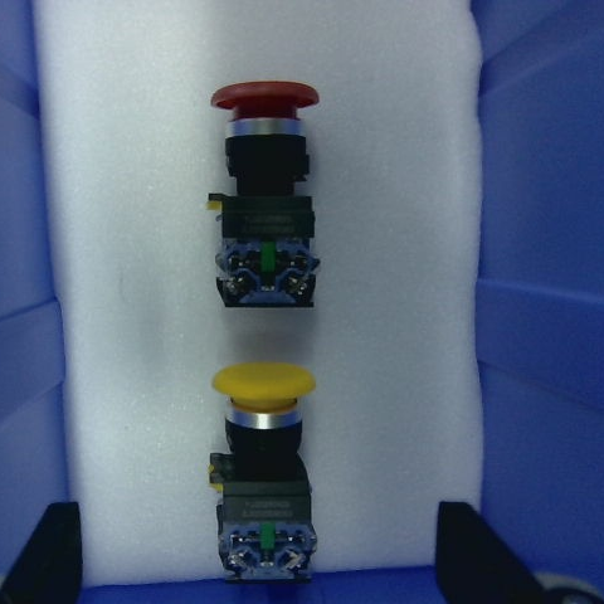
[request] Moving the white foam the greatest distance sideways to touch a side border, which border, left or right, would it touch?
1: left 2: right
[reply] 2
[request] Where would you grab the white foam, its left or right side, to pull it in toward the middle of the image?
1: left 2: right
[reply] 2
